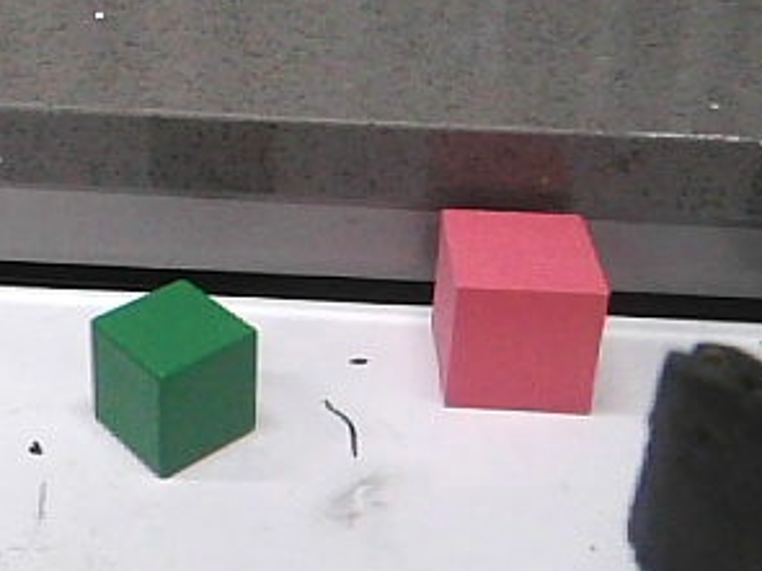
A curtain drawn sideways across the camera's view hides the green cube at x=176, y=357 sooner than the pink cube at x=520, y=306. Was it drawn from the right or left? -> Left.
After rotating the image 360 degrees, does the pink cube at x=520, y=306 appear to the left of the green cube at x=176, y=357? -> No.
